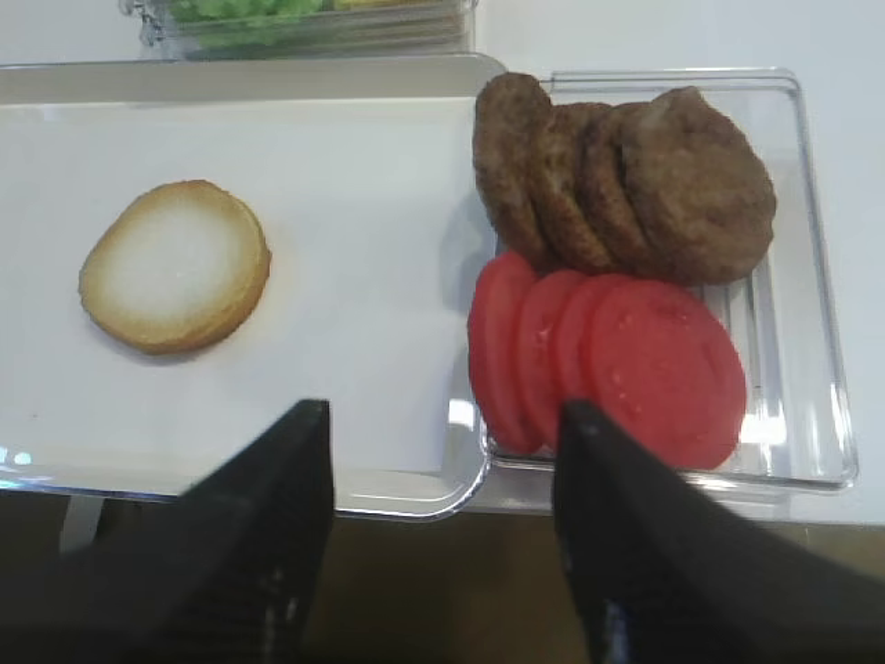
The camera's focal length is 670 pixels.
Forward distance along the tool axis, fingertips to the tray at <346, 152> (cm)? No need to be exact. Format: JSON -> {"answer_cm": 29}
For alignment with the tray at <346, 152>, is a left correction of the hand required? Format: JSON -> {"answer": true}
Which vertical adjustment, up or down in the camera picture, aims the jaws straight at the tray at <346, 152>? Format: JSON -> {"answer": "up"}
